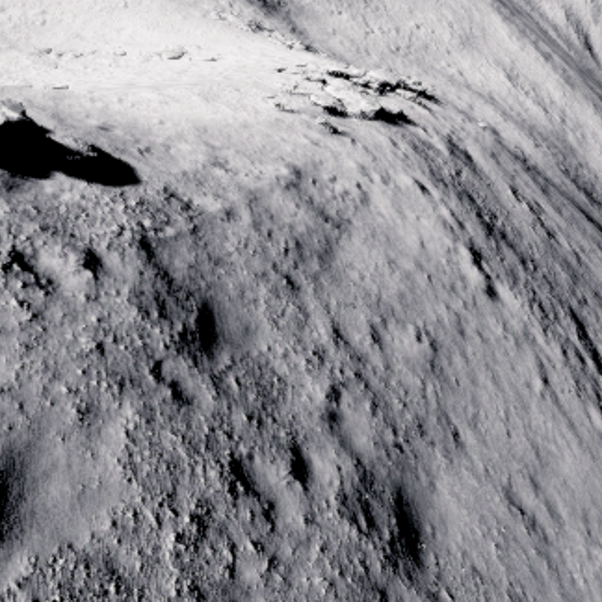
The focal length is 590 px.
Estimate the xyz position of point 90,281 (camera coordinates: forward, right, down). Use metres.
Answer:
(8.07, -2.99, -0.29)

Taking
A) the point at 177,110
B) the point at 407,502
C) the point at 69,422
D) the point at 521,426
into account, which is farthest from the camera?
the point at 177,110

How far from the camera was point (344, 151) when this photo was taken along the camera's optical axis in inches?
738

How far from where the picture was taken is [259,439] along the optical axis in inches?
326

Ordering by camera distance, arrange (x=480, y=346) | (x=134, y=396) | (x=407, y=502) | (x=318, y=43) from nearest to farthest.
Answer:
(x=134, y=396), (x=407, y=502), (x=480, y=346), (x=318, y=43)

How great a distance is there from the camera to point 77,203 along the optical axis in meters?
9.64

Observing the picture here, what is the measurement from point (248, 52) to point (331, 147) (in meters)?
25.3

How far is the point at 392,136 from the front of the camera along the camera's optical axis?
22.8 metres

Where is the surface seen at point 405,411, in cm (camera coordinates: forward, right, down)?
(1097, 178, 192)

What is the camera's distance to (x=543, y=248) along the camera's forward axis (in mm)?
23436

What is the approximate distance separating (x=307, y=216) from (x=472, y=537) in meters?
7.30

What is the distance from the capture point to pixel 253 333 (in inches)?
383

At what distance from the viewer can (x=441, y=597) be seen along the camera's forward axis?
8696 mm

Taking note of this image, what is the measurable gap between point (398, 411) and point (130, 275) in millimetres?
5246

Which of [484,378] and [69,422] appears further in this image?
[484,378]

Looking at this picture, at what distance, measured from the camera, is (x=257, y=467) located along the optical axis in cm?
797

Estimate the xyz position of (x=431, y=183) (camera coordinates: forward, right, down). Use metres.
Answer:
(20.85, 4.34, -4.08)

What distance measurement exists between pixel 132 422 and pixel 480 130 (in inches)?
1165

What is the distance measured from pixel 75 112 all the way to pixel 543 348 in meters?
13.6

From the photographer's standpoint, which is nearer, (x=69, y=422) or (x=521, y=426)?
(x=69, y=422)

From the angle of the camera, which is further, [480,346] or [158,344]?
[480,346]

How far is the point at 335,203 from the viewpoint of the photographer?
15329mm

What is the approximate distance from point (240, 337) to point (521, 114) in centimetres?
8326
